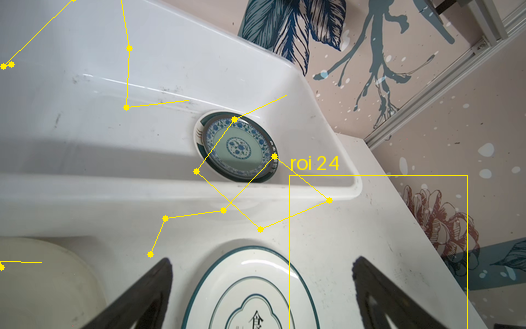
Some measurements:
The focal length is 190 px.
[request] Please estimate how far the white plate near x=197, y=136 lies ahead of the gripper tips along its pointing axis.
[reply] 26.1 cm
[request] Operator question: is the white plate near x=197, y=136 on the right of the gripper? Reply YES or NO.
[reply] NO
